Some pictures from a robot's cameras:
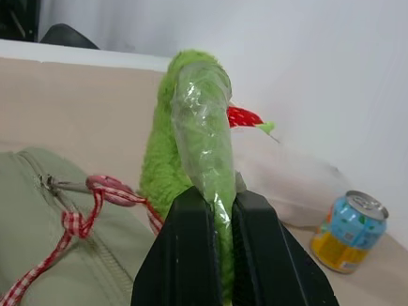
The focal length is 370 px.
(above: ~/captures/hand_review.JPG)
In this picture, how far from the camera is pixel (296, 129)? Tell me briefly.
It's about 692 mm away.

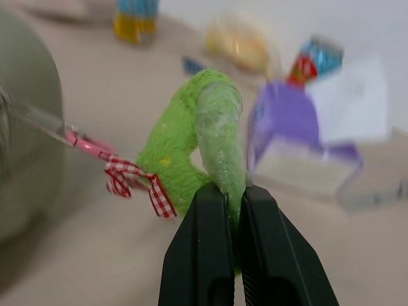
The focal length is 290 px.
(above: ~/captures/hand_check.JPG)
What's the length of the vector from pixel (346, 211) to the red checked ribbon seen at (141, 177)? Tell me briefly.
It comes to 252 mm.

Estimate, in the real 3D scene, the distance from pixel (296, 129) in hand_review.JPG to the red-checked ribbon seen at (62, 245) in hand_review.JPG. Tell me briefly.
Around 591 mm.

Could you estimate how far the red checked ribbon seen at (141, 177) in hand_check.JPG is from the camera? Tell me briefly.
About 125 mm.

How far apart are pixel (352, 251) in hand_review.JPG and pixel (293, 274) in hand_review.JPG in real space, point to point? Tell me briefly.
416 mm

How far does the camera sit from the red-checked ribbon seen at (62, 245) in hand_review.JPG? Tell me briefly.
It's roughly 155 mm from the lens.

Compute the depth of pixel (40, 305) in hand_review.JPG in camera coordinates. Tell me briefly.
134 mm, roughly.

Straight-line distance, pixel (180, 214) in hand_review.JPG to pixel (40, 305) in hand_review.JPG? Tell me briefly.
It comes to 93 mm.

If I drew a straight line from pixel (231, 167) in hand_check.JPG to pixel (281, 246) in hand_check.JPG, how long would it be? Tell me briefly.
Around 29 mm.

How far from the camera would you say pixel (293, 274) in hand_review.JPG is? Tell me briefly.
66 mm, roughly.

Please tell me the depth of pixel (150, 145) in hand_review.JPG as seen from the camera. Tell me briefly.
Roughly 127 mm from the viewpoint.

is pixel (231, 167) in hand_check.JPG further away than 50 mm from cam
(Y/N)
Y.

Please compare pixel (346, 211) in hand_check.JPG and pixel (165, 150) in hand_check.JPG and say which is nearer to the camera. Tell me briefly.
Pixel (165, 150) in hand_check.JPG is in front.

